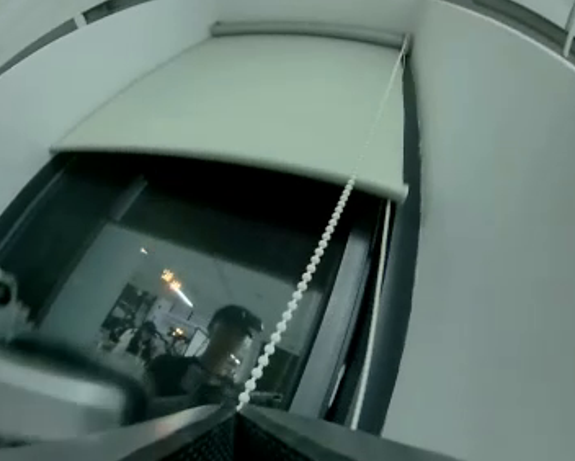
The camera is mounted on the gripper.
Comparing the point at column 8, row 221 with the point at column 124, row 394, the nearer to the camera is the point at column 124, row 394.
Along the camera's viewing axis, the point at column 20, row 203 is 37.1 cm out.
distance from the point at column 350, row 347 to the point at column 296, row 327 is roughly 7.0 cm
